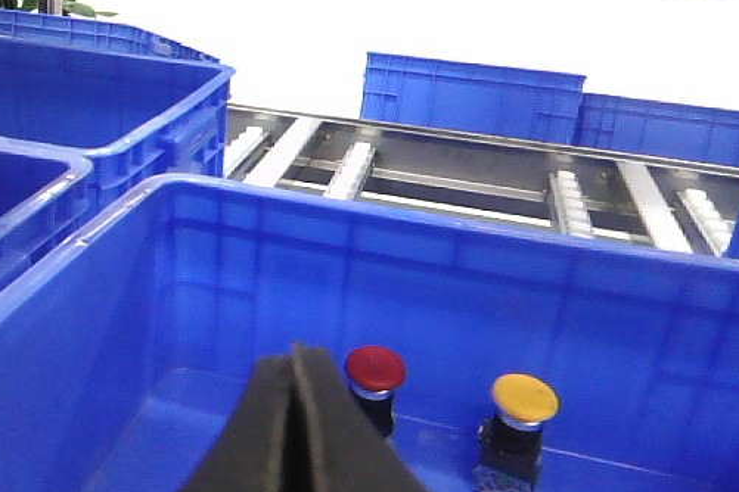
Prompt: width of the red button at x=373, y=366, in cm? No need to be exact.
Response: 4 centimetres

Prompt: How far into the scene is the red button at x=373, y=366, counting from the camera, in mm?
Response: 437 millimetres

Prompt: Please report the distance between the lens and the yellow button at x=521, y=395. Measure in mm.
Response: 417 millimetres

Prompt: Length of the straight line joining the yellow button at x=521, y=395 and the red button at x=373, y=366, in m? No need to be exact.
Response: 0.09 metres

